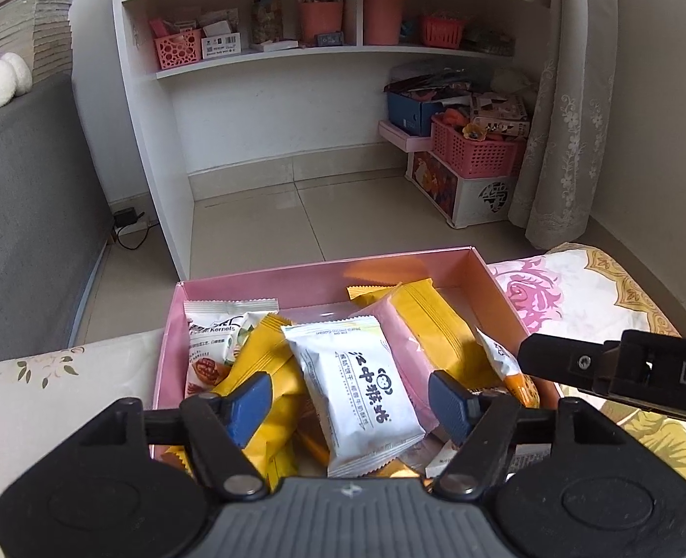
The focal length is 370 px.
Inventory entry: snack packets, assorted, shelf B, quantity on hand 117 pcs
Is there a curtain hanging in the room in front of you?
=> Yes, a pale patterned curtain hangs on the right.
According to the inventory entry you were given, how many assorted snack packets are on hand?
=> 117 pcs
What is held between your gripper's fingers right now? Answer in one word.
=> Nothing
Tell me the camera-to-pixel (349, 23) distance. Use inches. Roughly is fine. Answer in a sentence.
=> The distance from the camera to pixel (349, 23) is 28 inches.
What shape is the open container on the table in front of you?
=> Rectangular, like a shallow box
